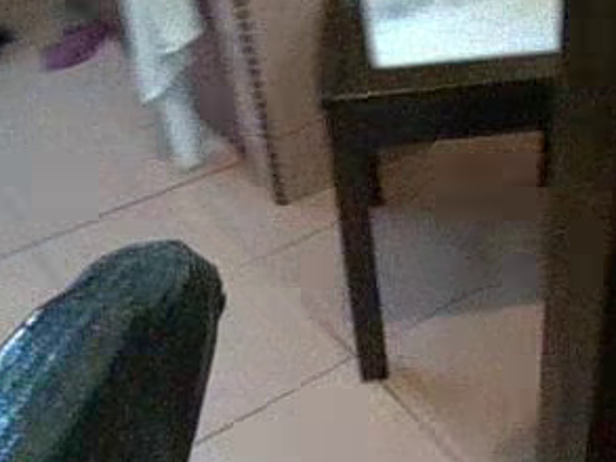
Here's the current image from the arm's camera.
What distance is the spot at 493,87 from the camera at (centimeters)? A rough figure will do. approximately 84 centimeters
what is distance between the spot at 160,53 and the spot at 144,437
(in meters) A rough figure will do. approximately 1.34 meters
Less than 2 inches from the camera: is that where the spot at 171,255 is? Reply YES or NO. NO
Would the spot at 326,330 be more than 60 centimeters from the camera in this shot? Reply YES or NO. YES
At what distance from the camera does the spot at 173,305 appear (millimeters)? approximately 90 millimeters
